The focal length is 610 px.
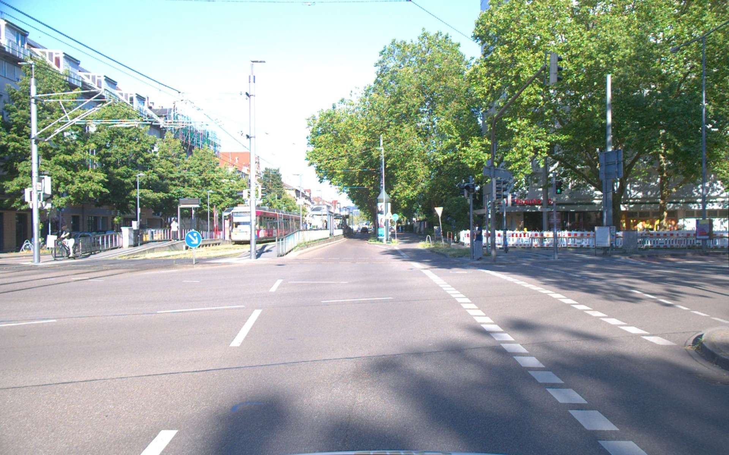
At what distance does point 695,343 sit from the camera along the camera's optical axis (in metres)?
7.81

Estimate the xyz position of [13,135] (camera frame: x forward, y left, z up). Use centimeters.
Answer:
(4366, 2546, 598)

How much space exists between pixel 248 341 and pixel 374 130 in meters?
65.1

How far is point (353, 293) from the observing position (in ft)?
41.0

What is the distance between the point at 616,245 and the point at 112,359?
30.4 m

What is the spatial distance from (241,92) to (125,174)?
37505 mm

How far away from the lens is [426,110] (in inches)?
2595

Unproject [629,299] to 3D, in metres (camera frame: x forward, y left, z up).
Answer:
(11.67, -4.93, -1.38)

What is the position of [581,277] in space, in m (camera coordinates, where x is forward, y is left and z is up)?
(16.07, -5.53, -1.34)

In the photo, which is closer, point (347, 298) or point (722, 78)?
point (347, 298)

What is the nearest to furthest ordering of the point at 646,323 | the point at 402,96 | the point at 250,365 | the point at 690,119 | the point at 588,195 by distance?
the point at 250,365, the point at 646,323, the point at 690,119, the point at 588,195, the point at 402,96

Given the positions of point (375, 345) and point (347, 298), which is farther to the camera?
point (347, 298)

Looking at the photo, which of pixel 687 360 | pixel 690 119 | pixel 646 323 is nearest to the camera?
pixel 687 360

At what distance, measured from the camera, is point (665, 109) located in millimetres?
34288

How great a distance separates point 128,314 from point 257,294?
10.4 ft

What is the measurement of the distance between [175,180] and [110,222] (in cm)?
984

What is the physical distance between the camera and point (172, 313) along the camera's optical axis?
988 centimetres

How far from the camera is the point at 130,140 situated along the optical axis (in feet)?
204

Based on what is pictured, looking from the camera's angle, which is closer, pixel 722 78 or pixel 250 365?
pixel 250 365

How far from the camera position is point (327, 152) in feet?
261

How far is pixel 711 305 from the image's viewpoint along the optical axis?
36.4 feet

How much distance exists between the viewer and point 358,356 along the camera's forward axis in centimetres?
683

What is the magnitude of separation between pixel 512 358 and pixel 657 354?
1.81m
